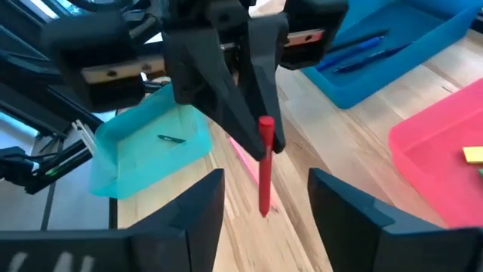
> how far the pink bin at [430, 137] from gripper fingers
Around 338 millimetres.
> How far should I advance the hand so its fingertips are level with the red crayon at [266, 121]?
Around 27 millimetres.
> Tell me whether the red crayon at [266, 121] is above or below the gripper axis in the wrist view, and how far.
18 millimetres up.
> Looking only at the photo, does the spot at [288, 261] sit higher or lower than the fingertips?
Lower.
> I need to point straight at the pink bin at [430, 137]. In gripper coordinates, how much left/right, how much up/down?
247 millimetres right / 64 millimetres down.
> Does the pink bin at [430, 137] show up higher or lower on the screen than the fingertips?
Higher.
